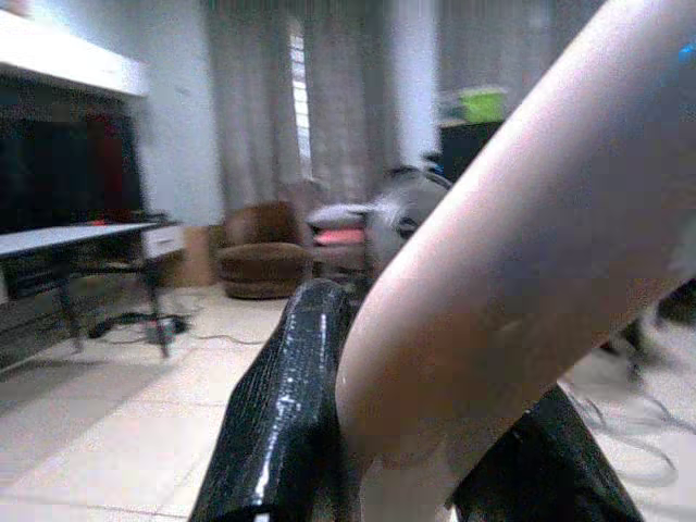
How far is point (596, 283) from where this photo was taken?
0.062 meters

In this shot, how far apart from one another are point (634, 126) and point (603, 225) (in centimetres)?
1.2

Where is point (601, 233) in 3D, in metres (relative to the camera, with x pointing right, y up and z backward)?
(0.033, 0.003, -0.057)

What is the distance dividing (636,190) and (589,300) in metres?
0.017

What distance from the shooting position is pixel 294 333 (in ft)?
0.237

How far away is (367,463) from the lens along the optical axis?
0.060 meters

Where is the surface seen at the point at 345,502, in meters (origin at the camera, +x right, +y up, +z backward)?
(0.000, -0.035, -0.064)

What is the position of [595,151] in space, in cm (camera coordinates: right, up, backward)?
(3.0, 1.3, -5.4)

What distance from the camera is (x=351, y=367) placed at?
0.062 metres

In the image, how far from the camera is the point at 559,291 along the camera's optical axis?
0.063 meters

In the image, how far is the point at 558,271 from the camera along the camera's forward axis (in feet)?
0.201

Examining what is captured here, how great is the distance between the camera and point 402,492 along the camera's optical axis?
6.3 cm

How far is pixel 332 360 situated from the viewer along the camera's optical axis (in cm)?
6.8

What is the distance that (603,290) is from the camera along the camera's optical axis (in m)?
0.063
